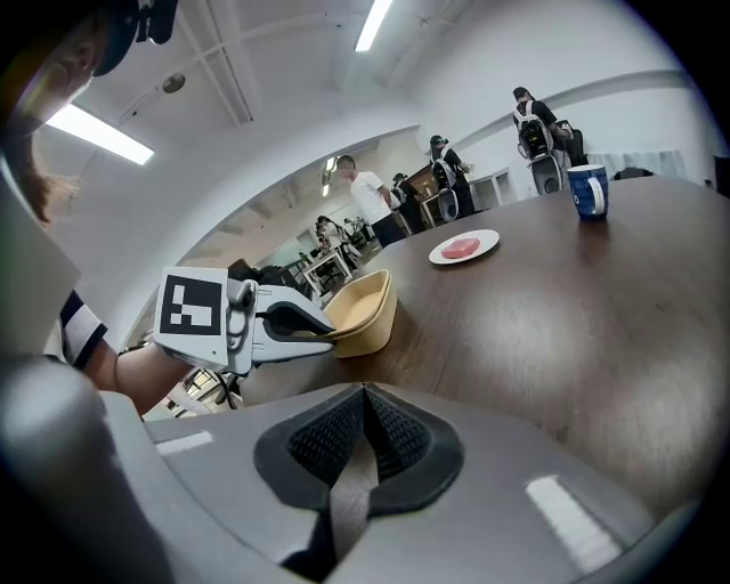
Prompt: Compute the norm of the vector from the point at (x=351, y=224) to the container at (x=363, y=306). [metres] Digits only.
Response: 4.50

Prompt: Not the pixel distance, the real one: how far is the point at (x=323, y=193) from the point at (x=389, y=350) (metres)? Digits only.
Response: 4.77

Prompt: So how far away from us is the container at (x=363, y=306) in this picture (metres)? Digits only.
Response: 0.34

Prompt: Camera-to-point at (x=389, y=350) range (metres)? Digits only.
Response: 0.23

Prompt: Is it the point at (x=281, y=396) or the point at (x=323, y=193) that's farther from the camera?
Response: point at (x=323, y=193)

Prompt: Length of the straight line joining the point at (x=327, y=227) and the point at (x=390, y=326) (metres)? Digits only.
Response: 3.79

